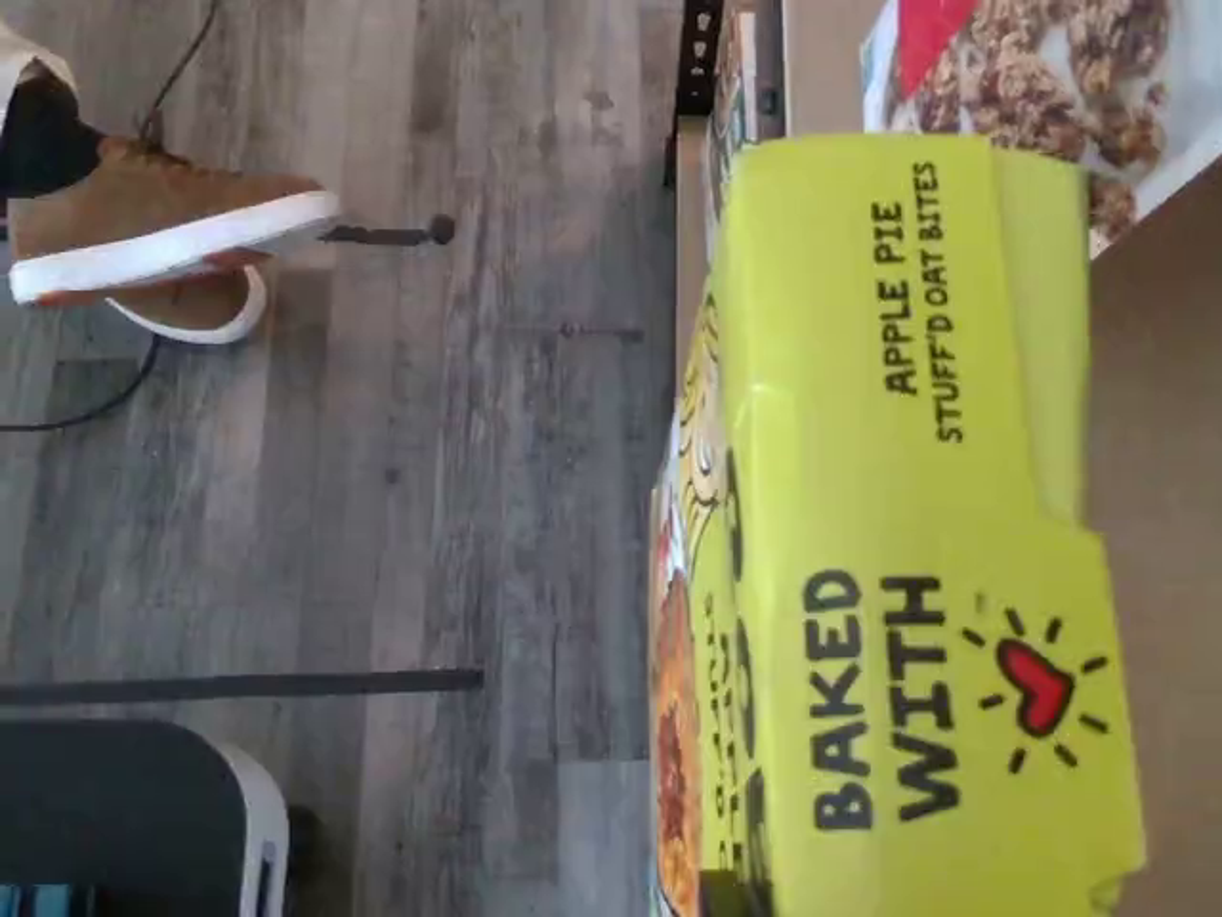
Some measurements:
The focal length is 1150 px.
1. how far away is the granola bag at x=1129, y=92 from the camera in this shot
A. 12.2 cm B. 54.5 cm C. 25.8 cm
C.
